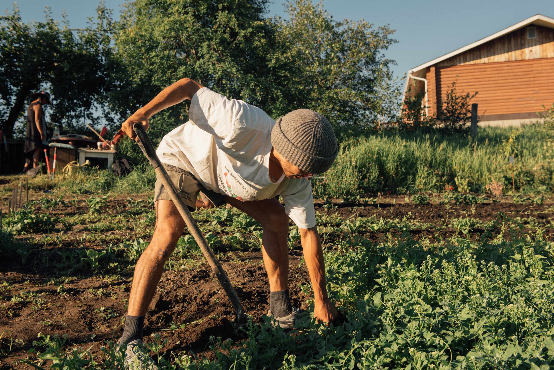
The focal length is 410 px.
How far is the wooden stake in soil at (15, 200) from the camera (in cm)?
545.3
